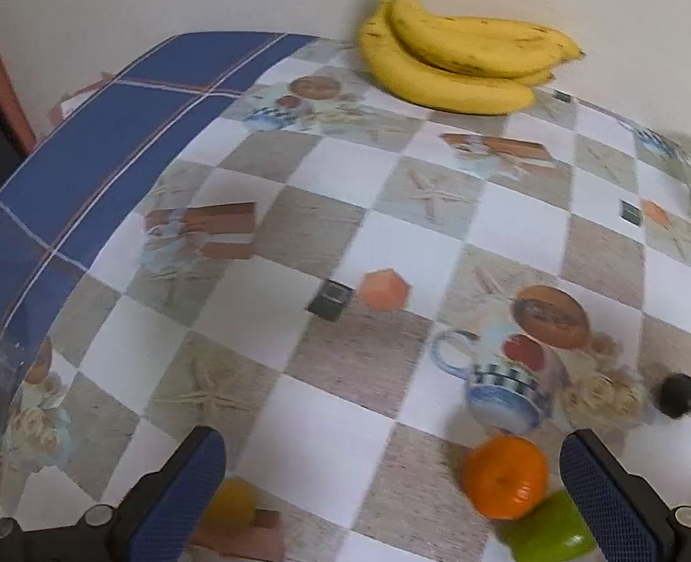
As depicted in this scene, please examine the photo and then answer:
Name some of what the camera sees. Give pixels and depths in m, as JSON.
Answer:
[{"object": "checked desk", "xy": [343, 434], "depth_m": 0.195}, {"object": "dark round fruit", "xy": [680, 396], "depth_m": 0.167}, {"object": "green mango", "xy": [547, 529], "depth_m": 0.136}, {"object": "orange", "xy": [504, 476], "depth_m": 0.149}, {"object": "small yellow fruit", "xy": [232, 503], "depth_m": 0.162}]

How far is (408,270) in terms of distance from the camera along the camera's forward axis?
9.59 inches

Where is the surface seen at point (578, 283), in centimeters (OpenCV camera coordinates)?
(15.0, 0.0, 23.1)

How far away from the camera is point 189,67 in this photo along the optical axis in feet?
1.393

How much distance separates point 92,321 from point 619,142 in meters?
0.476

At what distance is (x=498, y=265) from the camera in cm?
24.2

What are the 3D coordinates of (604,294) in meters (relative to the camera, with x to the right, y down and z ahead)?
(0.169, 0.007, 0.225)

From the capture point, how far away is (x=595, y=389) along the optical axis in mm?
194

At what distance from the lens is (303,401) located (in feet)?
0.674

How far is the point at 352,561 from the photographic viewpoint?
159 millimetres

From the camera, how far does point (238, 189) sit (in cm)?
29.1

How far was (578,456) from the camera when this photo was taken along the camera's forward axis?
0.086 m

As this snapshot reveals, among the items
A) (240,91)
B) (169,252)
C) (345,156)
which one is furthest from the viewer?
(240,91)

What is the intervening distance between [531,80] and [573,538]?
366 mm

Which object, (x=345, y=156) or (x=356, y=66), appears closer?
(x=345, y=156)

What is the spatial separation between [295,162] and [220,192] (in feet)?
0.203

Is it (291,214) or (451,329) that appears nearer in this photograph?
(451,329)

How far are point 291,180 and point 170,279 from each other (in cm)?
11.2
